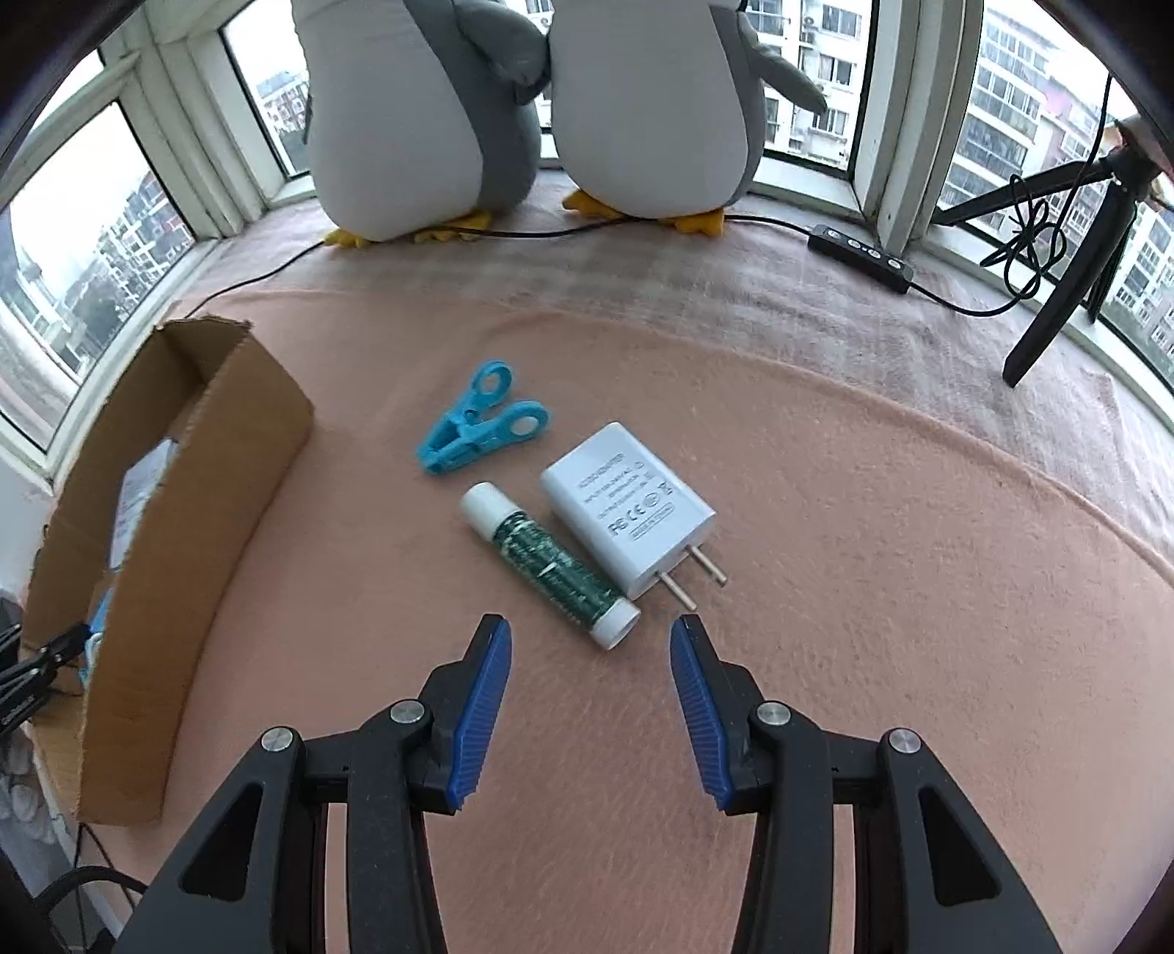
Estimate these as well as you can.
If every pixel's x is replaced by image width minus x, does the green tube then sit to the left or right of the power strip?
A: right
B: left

A

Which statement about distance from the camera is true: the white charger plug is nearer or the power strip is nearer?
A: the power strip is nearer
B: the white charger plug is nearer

B

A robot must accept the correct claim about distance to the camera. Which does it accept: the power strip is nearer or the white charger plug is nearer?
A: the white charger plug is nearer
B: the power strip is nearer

A

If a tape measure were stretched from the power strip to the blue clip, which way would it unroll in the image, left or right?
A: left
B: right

A

